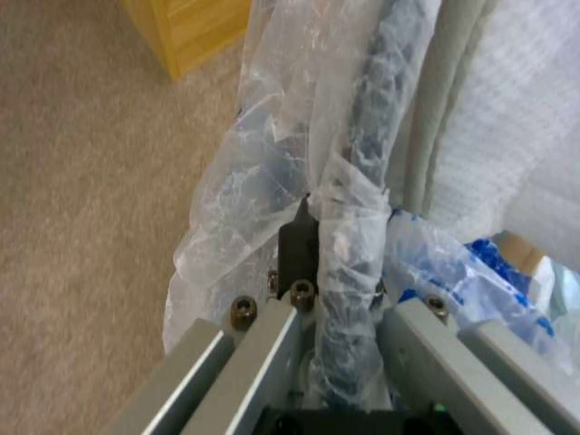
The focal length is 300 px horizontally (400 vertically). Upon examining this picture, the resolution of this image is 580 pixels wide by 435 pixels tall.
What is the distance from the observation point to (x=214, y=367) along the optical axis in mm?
84

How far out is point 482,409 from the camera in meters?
0.07

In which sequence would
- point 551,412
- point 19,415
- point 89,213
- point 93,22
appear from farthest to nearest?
point 93,22
point 89,213
point 19,415
point 551,412

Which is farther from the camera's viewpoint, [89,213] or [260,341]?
[89,213]

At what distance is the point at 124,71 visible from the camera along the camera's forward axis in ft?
1.65

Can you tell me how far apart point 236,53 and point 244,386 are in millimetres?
546

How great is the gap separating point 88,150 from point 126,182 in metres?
0.08

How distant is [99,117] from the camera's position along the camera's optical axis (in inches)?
18.43

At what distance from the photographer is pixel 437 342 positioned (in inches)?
3.17

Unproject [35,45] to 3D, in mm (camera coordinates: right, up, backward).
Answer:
(-436, 226, -502)

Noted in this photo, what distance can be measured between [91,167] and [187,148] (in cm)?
14.2

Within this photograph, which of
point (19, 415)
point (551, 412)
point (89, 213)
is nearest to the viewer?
point (551, 412)

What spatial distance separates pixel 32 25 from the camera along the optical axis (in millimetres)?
515

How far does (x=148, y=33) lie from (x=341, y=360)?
54.3 cm

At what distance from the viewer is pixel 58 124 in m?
0.46

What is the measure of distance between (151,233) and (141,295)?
0.219 ft

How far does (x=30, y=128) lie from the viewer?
17.79 inches

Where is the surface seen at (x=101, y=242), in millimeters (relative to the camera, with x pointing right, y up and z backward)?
(-259, -24, -404)

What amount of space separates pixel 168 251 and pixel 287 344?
1.188 feet

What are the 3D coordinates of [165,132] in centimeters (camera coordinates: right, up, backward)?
(-19.7, 10.6, -47.2)

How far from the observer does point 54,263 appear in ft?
1.28

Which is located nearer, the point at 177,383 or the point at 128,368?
the point at 177,383

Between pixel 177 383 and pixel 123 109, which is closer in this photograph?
pixel 177 383
